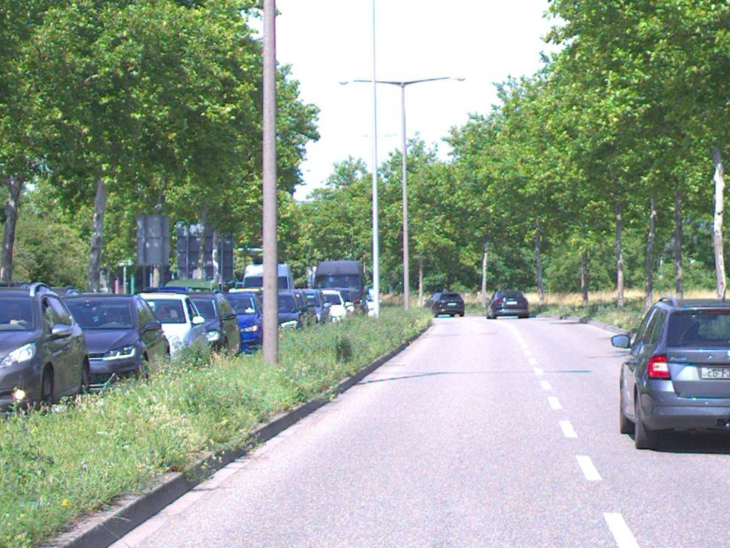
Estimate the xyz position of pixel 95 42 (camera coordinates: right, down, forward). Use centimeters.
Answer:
(-676, -579, 6441)

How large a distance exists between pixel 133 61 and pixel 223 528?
4877 centimetres

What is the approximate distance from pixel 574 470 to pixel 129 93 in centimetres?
5541

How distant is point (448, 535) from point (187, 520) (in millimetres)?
1712

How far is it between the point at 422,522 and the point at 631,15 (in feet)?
113

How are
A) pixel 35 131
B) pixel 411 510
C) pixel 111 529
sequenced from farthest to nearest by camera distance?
pixel 35 131, pixel 411 510, pixel 111 529

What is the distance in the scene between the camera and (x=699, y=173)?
7903 centimetres

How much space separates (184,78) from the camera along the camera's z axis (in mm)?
63701

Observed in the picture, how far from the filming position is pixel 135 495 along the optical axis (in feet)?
50.6

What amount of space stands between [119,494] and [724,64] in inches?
1547

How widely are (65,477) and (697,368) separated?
30.6ft

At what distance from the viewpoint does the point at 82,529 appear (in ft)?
44.6

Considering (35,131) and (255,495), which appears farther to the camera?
(35,131)

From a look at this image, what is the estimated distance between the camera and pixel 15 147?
60.6 metres

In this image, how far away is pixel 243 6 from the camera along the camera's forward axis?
75.5 m

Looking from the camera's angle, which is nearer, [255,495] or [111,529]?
[111,529]

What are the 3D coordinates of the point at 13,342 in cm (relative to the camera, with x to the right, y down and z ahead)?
(-363, 70, 2644)

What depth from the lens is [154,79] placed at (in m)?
69.0

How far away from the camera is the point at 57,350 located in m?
26.7

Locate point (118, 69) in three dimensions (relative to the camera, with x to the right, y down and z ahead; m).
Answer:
(-6.22, -5.13, 64.61)

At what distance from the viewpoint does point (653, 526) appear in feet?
51.2

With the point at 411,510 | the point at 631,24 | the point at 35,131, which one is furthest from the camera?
the point at 35,131

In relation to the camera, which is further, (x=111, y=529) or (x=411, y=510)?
(x=411, y=510)
